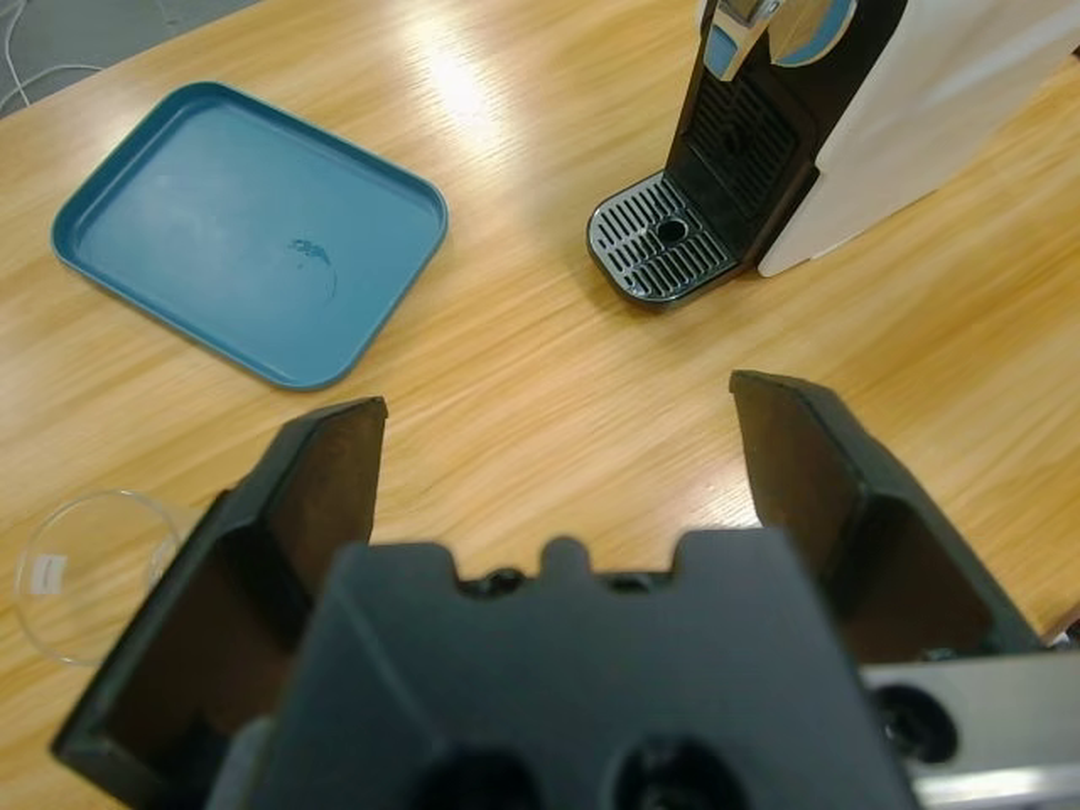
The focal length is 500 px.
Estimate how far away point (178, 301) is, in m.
0.33
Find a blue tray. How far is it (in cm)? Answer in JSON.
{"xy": [257, 232], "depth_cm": 34.0}
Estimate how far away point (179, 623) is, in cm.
6.2
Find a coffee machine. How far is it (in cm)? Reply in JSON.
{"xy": [831, 110], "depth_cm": 21.0}
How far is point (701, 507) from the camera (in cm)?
30.0
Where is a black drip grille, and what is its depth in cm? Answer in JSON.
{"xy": [653, 245], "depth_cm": 32.0}
